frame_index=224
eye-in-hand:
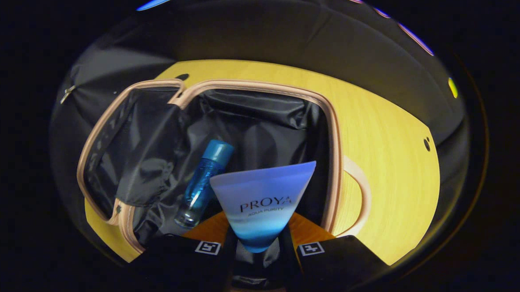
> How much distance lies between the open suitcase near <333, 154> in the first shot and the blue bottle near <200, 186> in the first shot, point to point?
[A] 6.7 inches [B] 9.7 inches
A
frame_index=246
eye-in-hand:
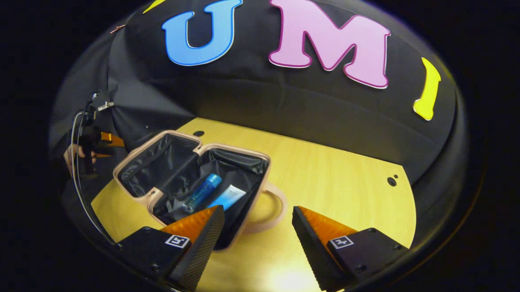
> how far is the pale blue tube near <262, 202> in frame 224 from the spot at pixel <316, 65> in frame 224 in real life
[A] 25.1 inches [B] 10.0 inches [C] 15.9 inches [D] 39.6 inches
C
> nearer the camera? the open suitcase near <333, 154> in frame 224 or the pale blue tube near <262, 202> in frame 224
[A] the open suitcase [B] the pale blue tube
B
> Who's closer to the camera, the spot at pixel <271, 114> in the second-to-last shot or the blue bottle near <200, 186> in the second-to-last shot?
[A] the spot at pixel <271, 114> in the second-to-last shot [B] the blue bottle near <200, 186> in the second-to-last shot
B
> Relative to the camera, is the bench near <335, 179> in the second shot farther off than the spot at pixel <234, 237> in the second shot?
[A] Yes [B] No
A
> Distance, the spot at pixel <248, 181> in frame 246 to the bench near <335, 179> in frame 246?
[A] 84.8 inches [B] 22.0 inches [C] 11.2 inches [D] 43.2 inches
C
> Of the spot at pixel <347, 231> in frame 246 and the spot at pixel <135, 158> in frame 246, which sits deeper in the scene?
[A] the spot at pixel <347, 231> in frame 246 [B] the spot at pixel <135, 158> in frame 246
B
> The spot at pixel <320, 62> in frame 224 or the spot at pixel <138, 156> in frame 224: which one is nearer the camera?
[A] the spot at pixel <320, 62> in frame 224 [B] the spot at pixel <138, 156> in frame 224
B
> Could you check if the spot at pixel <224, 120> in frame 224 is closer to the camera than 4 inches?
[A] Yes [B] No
B
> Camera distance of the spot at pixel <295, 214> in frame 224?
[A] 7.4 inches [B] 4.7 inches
B
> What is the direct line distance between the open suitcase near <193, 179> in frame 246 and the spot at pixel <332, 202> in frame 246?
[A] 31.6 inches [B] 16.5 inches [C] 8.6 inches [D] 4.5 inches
B
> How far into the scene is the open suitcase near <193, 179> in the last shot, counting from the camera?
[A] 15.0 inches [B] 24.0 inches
A
